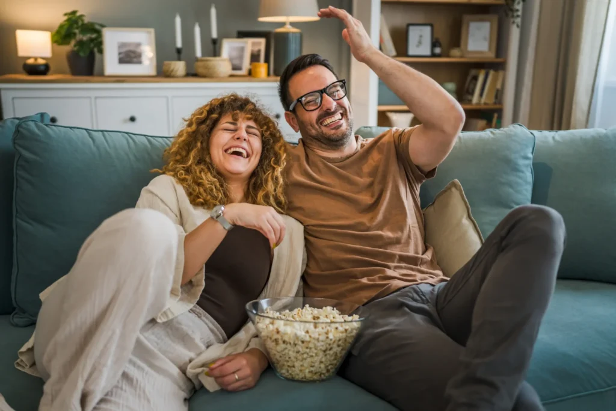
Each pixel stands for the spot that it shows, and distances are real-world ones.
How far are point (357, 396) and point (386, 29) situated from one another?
3.31 meters

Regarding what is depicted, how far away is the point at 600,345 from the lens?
1.50m

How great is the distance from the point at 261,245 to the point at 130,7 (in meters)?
3.20

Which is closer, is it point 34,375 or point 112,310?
point 112,310

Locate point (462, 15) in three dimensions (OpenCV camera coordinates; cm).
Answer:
(114, -139, 428)

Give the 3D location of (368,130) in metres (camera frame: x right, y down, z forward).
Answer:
(0.21, -0.26, 2.00)

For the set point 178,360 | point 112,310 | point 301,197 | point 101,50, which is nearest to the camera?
point 112,310

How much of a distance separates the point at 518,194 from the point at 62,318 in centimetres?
141

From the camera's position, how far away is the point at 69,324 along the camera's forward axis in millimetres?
1084

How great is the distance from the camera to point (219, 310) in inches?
56.8

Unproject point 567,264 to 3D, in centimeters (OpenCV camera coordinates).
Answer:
(85, 19, 189)

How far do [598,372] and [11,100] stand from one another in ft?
11.2

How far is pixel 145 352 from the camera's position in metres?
1.26

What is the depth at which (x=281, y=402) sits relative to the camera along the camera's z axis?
123 cm

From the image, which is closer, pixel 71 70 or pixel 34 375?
pixel 34 375

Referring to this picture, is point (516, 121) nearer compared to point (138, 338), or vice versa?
point (138, 338)

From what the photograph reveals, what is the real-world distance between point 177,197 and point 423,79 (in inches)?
28.3

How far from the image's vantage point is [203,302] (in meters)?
1.42

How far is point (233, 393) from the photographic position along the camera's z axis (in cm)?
127

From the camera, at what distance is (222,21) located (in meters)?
4.22

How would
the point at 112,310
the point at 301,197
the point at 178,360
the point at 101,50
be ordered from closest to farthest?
the point at 112,310
the point at 178,360
the point at 301,197
the point at 101,50

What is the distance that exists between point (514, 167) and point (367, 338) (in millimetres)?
862

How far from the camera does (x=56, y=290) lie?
115cm
